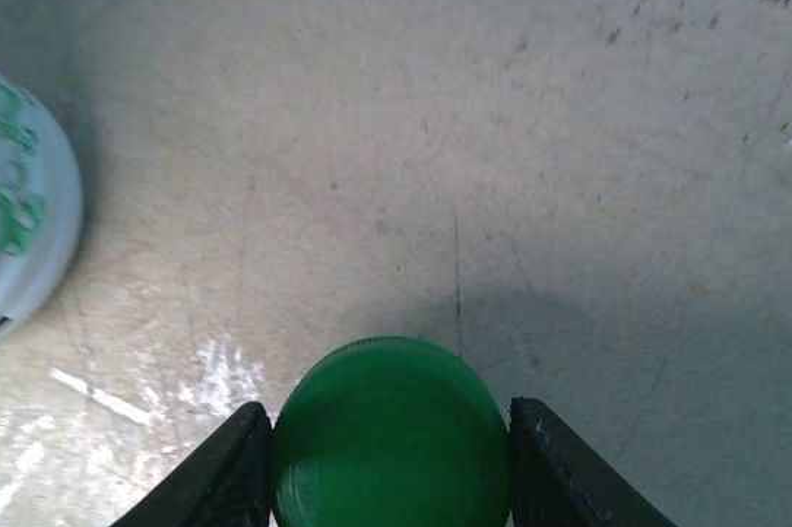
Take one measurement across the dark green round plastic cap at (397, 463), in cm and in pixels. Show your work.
Real size ≈ 3.7 cm
Edge pixels: (272, 463), (509, 463)
Apparent size = 509 - 272 = 237 px
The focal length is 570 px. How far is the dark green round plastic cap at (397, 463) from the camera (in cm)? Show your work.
Distance from the camera = focal length * real size / apparent size = 570 * 3.7 / 237 = 8.9 cm
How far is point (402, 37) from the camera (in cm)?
13.4
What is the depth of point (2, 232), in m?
0.107
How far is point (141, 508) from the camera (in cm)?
6.1
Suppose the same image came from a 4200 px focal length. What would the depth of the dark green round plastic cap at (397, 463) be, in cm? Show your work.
Distance from the camera = focal length * real size / apparent size = 4200 * 3.7 / 237 = 65.6 cm
